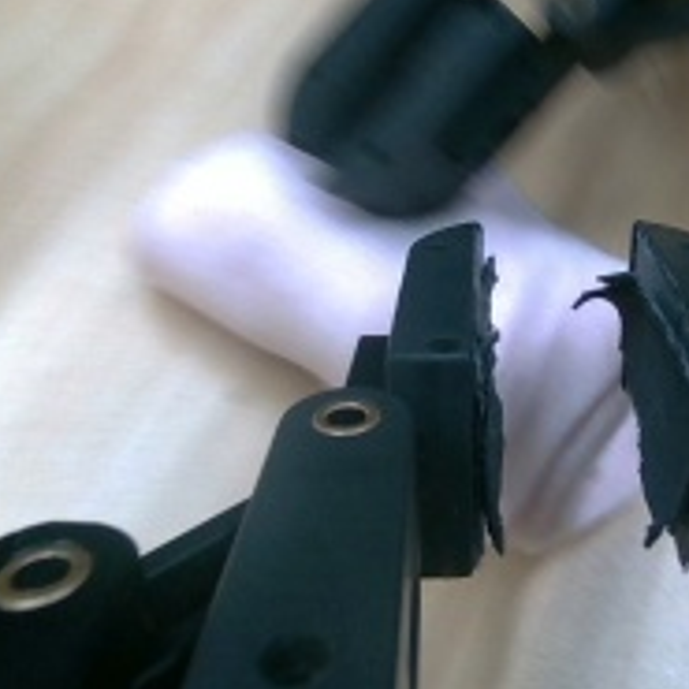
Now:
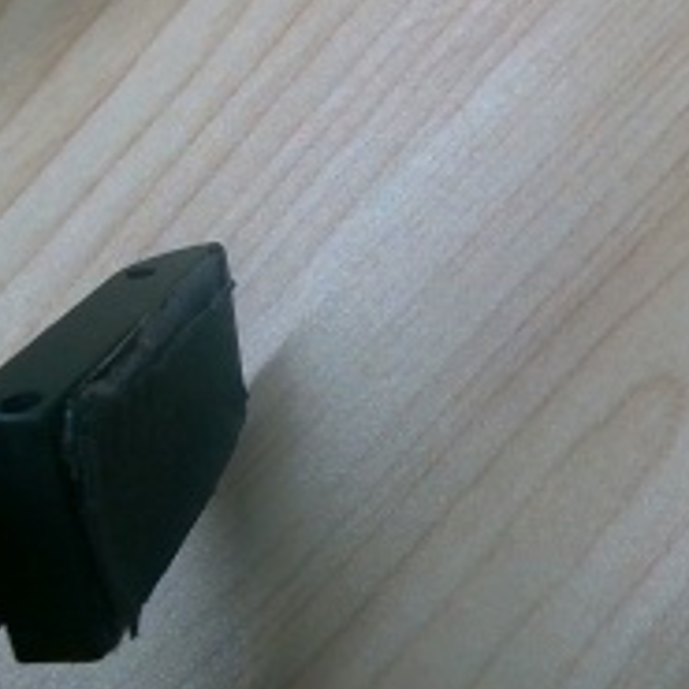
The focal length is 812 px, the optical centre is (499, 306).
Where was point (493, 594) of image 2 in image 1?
out of view
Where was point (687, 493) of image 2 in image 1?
out of view
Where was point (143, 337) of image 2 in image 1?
on the gripper
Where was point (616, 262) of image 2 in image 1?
out of view
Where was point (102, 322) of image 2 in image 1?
on the gripper
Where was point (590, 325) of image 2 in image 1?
out of view
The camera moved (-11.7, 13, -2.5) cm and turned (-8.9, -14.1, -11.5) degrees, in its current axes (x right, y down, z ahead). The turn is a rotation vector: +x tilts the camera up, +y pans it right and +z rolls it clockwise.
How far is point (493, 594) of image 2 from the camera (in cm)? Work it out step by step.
Match in image 1: out of view, so can't triangulate
Estimated depth ≈ 9.2 cm
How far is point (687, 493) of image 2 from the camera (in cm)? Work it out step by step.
Match in image 1: out of view, so can't triangulate
Estimated depth ≈ 9.7 cm
